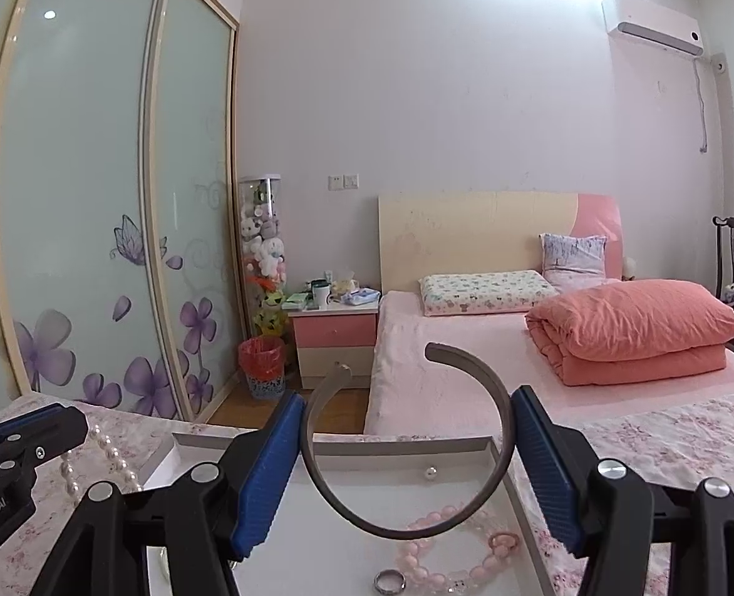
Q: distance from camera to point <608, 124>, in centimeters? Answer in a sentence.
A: In camera coordinates, point <608, 124> has a depth of 191.4 centimeters.
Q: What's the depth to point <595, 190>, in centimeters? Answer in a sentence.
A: Point <595, 190> appears at a camera distance of 202.1 centimeters.
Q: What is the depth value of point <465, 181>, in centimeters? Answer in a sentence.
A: The z-distance from the camera to point <465, 181> is 209.6 centimeters.
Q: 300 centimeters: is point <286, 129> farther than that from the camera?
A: No
